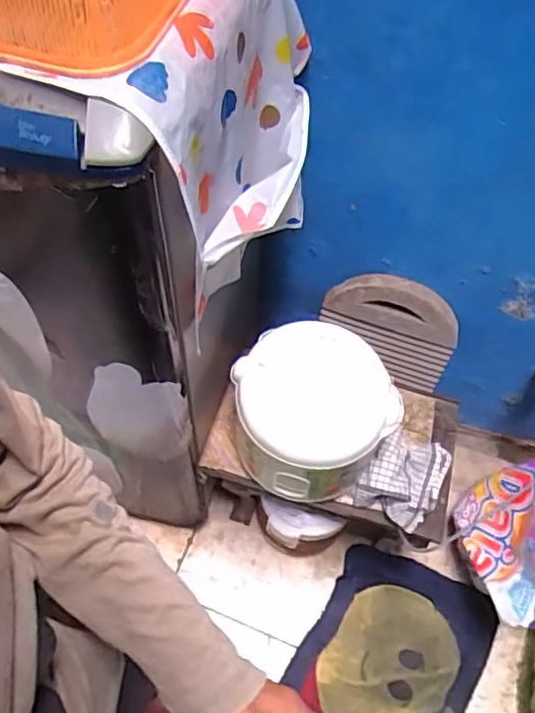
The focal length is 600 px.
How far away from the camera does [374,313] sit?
1250 millimetres

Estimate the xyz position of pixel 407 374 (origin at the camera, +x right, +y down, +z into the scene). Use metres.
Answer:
(0.319, 0.039, 1.363)

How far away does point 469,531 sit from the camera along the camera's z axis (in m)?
1.32

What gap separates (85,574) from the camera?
449mm

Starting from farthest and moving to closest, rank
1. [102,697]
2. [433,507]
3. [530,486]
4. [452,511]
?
1. [452,511]
2. [530,486]
3. [433,507]
4. [102,697]

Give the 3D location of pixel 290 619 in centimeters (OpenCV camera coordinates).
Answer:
(5.1, 58.9, 137.0)

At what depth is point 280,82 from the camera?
31.34 inches

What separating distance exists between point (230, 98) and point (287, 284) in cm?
63.8

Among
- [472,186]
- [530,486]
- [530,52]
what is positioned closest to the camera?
[530,52]

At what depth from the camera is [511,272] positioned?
109.3 cm

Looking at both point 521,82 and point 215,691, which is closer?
point 215,691

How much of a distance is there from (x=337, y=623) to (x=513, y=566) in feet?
1.33

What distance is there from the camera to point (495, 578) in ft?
4.02

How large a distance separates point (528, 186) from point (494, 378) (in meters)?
0.56

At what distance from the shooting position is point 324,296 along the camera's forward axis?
4.160 feet

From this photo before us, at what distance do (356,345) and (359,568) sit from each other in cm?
64.4

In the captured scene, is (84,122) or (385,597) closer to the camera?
(84,122)

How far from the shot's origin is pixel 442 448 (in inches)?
46.66

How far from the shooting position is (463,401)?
153.4 centimetres

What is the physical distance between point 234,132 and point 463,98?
1.327ft

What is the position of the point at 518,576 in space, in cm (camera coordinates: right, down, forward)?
(48.8, 42.8, 119.2)

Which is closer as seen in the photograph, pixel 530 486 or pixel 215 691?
pixel 215 691

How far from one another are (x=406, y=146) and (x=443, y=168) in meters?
0.07
